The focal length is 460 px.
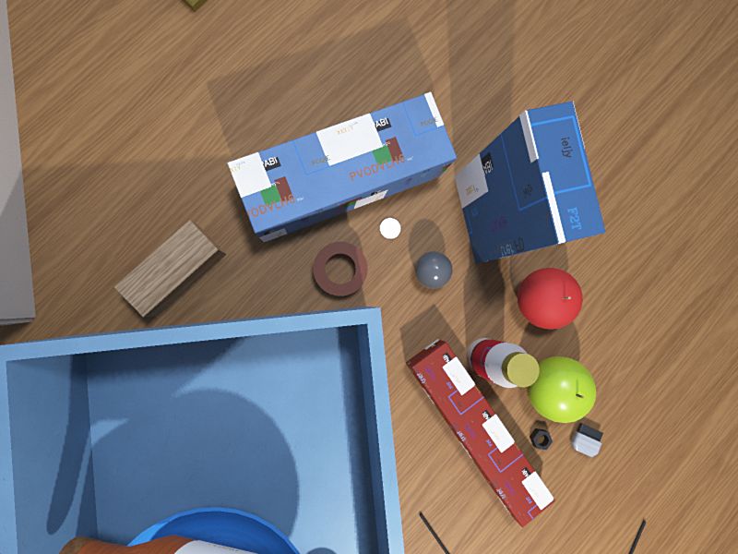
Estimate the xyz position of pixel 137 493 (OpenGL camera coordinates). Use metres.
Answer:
(-0.232, -0.217, -0.462)

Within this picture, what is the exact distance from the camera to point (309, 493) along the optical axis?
1.571 feet

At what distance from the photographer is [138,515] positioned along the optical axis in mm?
461

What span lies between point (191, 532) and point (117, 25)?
51.4cm

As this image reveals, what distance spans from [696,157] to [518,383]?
0.376 meters

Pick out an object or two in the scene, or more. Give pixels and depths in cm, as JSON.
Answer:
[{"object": "box", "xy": [529, 186], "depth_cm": 35.6}, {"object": "block", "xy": [170, 270], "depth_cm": 44.0}, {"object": "bottle", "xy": [502, 363], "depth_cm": 42.4}, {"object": "plug", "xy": [587, 439], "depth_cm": 50.4}]

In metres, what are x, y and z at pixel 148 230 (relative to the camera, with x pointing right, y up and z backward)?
(-0.229, 0.049, -0.479)

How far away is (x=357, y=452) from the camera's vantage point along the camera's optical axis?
0.486m

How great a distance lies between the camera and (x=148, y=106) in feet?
1.595

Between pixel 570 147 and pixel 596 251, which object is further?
pixel 596 251

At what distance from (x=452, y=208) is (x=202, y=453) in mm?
371

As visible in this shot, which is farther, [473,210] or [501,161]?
[473,210]

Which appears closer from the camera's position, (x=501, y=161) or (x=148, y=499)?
(x=501, y=161)

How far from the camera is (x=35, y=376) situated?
1.251 feet

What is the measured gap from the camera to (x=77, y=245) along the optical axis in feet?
1.546

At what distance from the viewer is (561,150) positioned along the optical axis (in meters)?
0.338

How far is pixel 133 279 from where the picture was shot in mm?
436

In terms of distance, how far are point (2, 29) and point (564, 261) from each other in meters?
0.640
